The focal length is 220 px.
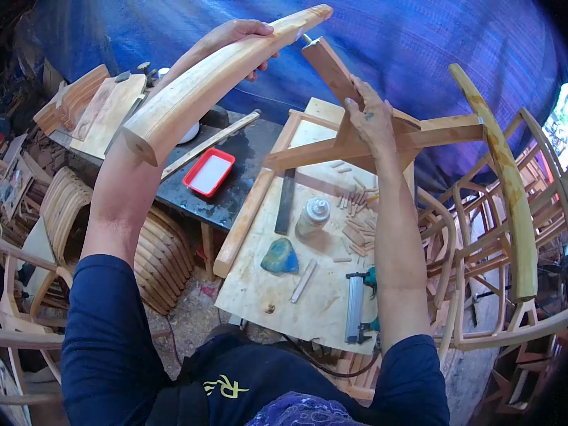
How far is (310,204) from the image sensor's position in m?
0.504

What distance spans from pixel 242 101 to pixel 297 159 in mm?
775

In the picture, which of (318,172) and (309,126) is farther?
(309,126)

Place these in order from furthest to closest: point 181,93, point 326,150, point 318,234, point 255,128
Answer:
point 255,128 > point 318,234 > point 326,150 > point 181,93

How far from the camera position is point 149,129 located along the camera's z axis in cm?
14.4

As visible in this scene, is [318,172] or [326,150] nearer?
[326,150]

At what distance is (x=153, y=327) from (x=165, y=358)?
0.793ft

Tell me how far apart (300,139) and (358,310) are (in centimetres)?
64.4

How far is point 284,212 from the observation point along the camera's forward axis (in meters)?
0.670

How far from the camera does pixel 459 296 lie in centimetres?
75.5

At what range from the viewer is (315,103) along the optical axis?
3.045 ft

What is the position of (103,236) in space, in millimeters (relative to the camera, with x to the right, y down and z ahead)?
(-194, 28, 176)

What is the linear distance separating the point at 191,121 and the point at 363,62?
1.078 metres

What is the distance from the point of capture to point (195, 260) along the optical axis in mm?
1399

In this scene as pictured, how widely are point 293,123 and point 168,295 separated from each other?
1.138 metres

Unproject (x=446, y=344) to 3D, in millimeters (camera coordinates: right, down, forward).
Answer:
(768, 608, 657)

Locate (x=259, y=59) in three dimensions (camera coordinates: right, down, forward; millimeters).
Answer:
(-30, -214, 248)

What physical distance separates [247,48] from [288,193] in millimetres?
495

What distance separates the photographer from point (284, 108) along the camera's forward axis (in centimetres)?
120.1

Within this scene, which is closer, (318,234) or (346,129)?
(346,129)

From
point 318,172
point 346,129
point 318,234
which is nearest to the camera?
point 346,129

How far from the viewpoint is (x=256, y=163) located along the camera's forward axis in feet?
2.528

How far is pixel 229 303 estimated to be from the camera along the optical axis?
55.0 centimetres
